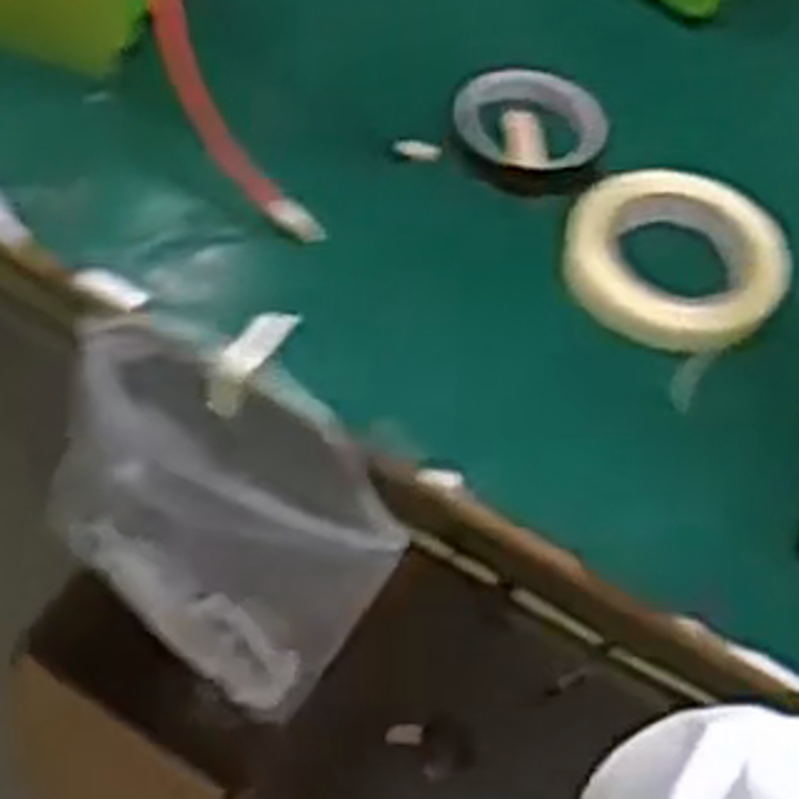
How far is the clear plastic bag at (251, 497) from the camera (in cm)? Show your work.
Opposite edges: (77, 345), (377, 597)
True size ~ 23.4 cm
Apparent size = sqrt((377 - 77)**2 + (597 - 345)**2) = 392 px
Focal length ~ 1660 px
Depth = focal length * true size / apparent size = 1660 * 23.4 / 392 = 99.1 cm
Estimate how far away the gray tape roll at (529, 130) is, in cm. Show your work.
Opposite edges: (449, 130), (609, 130)
True size ~ 9.4 cm
Apparent size = 609 - 449 = 160 px
Depth = focal length * true size / apparent size = 1660 * 9.4 / 160 = 97.5 cm
